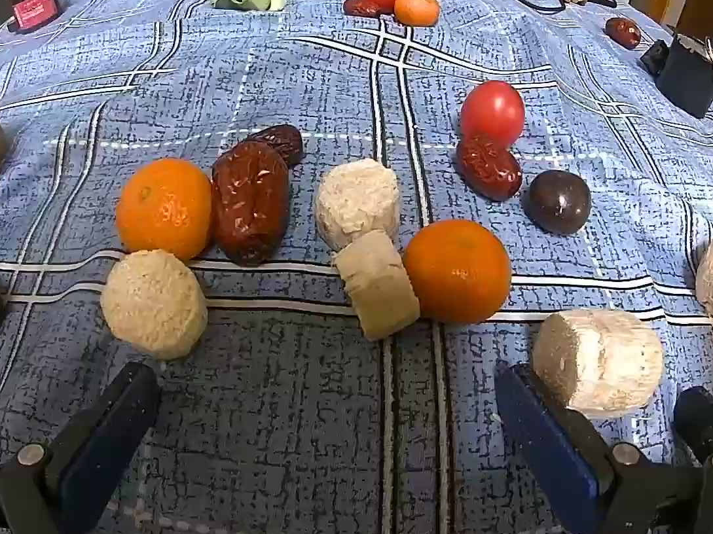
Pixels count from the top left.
Which direction word would guide someone correctly about where the dark plum at (558, 201) is relative to the small jar at (33, 2), left or right?
A. right
B. left
A
In a frame centered on the big red date at (251, 201) with image x pointing right, is the x coordinate of the dark plum at (558, 201) negative or positive?
A. negative
B. positive
B
Suppose the small jar at (33, 2) is moved to where the big red date at (251, 201) now sits. Which way does it go in the image, left or right?
A. left
B. right
B
Suppose a depth sensor's output is colored so far things are bright and near things are dark. Which of the small jar at (33, 2) or the dark plum at (558, 201) shows up darker?
A. the dark plum
B. the small jar
A
